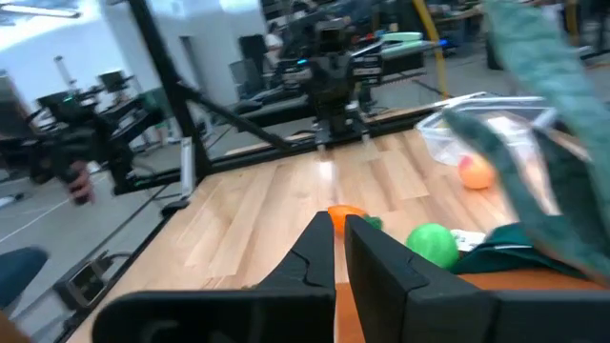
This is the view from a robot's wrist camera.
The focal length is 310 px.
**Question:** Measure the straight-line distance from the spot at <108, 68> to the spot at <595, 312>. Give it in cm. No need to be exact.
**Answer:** 569

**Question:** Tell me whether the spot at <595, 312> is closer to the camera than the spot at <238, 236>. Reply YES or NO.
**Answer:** YES

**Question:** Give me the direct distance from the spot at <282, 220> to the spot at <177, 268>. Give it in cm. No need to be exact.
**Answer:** 17

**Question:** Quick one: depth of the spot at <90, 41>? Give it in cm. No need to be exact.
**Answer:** 446

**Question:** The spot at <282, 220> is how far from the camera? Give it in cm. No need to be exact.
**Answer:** 49

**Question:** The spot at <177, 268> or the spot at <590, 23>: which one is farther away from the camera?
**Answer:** spot at <590, 23>

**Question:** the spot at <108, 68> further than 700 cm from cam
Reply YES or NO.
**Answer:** NO

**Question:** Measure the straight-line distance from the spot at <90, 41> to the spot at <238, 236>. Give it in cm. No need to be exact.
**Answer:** 538

